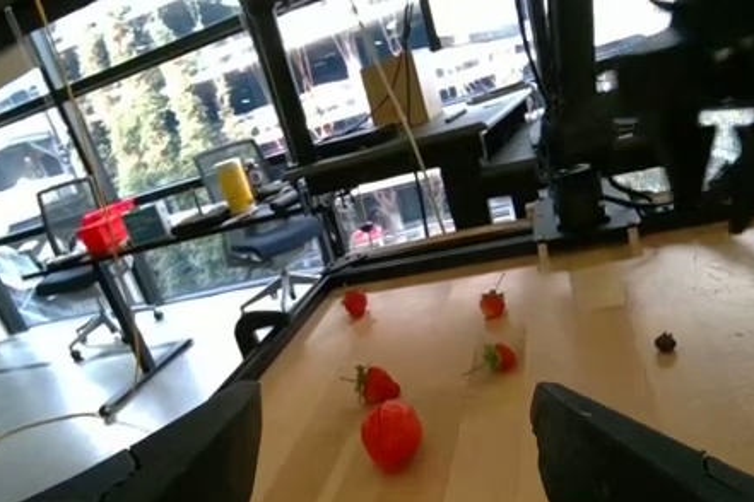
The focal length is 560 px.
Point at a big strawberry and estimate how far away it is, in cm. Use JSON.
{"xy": [392, 426], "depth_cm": 40.3}
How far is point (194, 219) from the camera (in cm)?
217.9
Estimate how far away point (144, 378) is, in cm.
277.7
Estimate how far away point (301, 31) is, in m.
2.994
